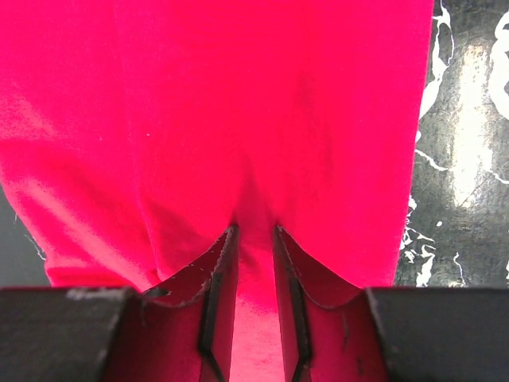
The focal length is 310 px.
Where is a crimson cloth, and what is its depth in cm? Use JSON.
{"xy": [161, 122], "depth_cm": 12.9}
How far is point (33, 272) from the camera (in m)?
0.182
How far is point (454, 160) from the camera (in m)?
0.130
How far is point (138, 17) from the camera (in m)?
0.115
